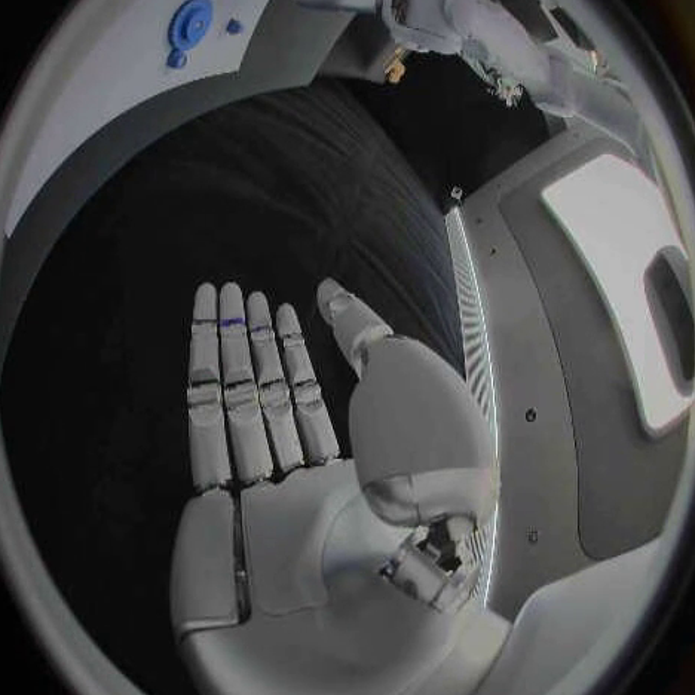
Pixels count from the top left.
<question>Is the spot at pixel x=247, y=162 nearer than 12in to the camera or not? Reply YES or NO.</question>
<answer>NO</answer>
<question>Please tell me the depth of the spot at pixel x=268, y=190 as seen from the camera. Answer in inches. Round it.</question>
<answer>It's 27in away.</answer>
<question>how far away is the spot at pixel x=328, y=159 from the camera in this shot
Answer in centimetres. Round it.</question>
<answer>It's roughly 99cm from the lens.</answer>
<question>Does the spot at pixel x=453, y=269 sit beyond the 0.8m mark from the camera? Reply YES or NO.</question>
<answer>YES</answer>
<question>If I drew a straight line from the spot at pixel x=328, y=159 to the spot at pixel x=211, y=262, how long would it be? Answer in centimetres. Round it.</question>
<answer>Around 88cm, point to point.</answer>
